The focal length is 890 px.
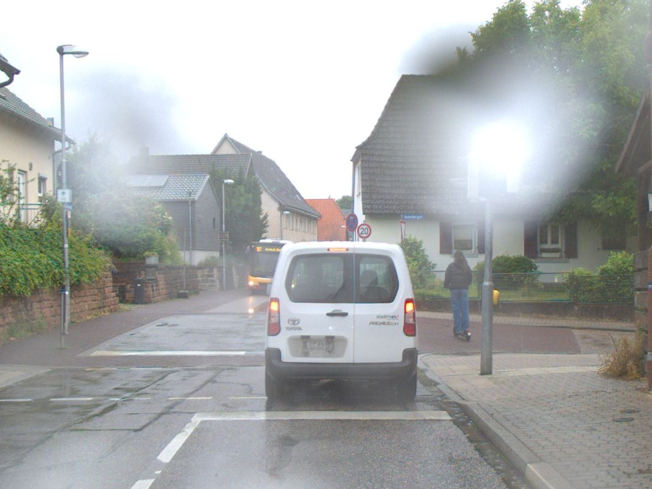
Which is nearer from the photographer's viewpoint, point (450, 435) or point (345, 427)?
point (450, 435)

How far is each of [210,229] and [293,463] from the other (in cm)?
4823

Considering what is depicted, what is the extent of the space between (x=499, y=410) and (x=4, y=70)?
58.6ft

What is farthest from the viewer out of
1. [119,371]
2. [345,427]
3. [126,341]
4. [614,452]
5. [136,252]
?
[136,252]

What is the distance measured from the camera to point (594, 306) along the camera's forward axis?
2545 cm

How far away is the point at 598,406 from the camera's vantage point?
29.3 ft

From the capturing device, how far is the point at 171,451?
294 inches

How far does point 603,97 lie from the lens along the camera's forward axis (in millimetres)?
28991

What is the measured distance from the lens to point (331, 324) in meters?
9.93

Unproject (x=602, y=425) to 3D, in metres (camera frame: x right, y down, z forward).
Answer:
(2.48, 1.55, 7.86)

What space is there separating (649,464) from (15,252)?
1517 cm

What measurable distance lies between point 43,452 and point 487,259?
30341 millimetres

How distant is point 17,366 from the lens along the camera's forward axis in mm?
14485

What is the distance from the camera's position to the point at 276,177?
9.93 meters

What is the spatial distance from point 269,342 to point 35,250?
11.4 m

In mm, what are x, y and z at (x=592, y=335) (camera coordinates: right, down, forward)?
(6232, 2035, 20535)

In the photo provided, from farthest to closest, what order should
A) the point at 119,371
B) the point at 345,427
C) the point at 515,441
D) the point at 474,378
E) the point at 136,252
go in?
the point at 136,252 > the point at 119,371 > the point at 474,378 > the point at 345,427 > the point at 515,441

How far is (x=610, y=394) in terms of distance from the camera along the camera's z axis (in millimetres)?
9654

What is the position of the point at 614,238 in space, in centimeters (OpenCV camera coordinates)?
(1195, -22, 3641)

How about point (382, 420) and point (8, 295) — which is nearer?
point (382, 420)

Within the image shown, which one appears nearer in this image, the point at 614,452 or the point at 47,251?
the point at 614,452

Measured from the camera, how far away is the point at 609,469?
6089 mm

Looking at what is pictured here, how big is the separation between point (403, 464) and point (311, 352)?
5.11ft
